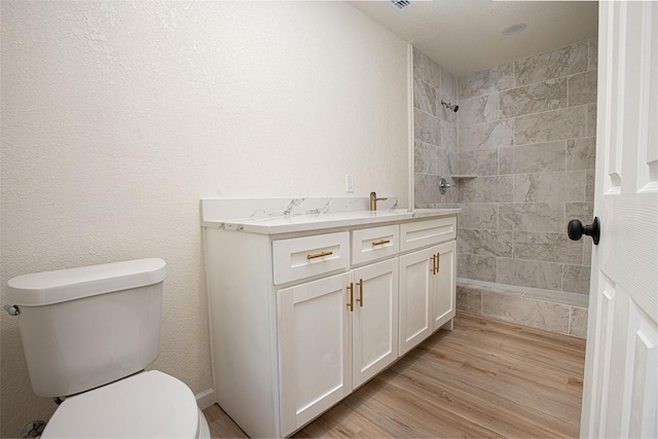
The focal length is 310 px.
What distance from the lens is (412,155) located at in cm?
263

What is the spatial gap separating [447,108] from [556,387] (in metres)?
2.45

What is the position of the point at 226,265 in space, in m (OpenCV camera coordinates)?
(-0.43, 0.19, 1.28)

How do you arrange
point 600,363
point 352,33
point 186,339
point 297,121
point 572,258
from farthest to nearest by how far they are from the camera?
point 572,258 > point 352,33 > point 297,121 > point 186,339 > point 600,363

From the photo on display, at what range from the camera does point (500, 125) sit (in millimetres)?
2943

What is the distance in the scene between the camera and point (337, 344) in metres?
1.31

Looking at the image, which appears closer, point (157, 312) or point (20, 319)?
point (20, 319)

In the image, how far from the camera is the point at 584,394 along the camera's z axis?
77 cm

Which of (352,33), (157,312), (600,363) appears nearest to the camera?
(600,363)

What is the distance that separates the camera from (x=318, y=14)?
1.85 m

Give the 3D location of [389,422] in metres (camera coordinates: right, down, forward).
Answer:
(0.27, 0.90, 1.36)

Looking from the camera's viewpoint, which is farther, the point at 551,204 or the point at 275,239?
the point at 551,204

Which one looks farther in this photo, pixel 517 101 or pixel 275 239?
pixel 517 101

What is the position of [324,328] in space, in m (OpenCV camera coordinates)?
(-0.02, 0.45, 1.26)

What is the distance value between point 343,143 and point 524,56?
6.66 ft

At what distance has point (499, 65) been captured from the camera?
2.91 meters

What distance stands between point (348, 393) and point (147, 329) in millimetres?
868

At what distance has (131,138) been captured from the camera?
3.96 ft

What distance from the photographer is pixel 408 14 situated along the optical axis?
2.13 metres

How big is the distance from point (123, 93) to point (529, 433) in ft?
7.05

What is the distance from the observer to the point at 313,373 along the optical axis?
123cm

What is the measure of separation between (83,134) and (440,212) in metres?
1.86

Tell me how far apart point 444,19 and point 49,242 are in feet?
8.50
